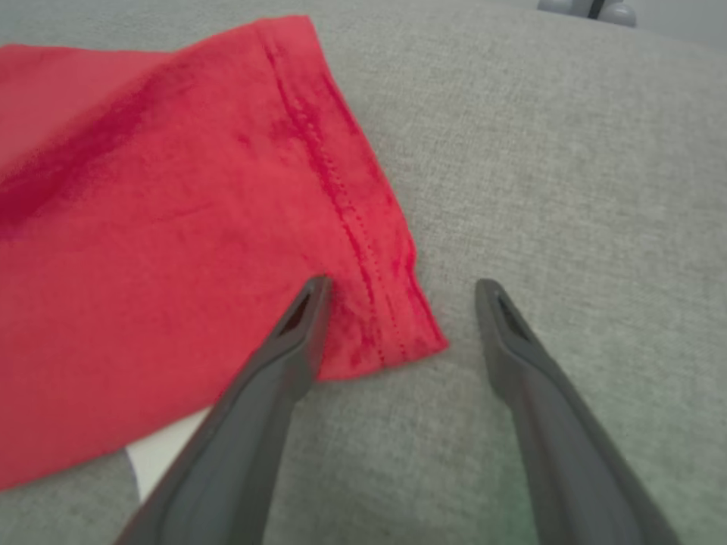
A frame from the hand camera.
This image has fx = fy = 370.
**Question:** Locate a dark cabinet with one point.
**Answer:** I don't see the dark cabinet anywhere in the frame.

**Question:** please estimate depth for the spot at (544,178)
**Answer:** 11.7 cm.

